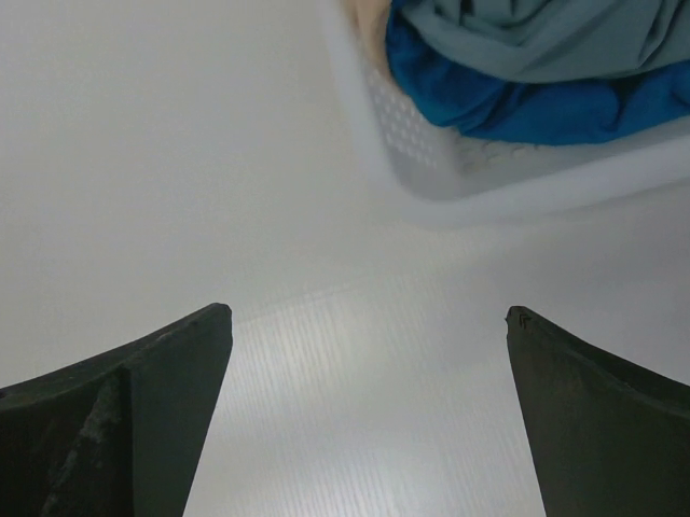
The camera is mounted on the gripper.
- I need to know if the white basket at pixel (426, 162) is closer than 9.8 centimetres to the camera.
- nope
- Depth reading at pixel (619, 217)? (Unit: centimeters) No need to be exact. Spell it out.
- twenty-eight centimetres
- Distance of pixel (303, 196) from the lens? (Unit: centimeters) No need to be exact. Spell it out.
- thirty-three centimetres
